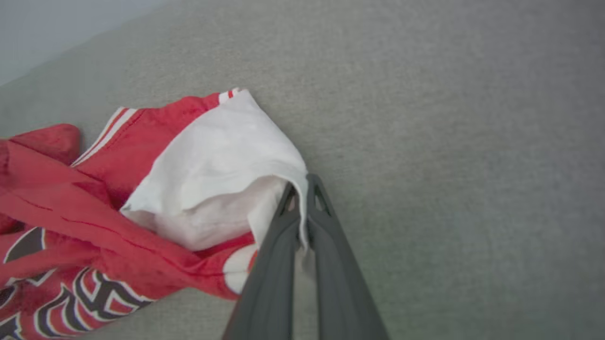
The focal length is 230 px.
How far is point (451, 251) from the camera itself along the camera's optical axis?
12.0 centimetres

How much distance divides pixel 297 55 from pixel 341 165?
0.334ft

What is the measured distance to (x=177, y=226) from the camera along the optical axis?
127 mm

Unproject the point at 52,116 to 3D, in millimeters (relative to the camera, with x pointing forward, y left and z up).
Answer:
(247, 283, 56)

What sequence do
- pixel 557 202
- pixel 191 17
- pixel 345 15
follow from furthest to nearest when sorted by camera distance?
pixel 191 17, pixel 345 15, pixel 557 202

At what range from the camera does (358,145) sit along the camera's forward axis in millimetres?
148

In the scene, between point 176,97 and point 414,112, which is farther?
point 176,97

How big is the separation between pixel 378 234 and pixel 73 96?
348 millimetres

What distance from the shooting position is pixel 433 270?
11.9cm

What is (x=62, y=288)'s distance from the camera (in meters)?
0.14

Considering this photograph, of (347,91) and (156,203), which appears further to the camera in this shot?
(347,91)

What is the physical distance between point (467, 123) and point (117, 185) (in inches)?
9.00

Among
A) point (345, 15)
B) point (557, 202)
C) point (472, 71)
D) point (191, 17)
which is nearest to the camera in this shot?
point (557, 202)

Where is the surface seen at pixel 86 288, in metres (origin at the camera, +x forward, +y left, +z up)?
(0.132, 0.130, -0.074)

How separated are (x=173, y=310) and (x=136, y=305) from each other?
2.2 cm

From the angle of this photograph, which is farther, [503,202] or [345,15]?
[345,15]

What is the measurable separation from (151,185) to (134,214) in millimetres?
21

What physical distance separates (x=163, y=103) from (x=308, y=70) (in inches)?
5.14

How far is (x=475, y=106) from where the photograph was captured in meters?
0.14

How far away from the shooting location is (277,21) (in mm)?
207

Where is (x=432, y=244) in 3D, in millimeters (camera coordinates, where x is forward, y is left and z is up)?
(123, -70, -42)

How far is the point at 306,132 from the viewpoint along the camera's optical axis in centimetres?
15.9

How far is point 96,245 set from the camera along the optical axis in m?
0.12
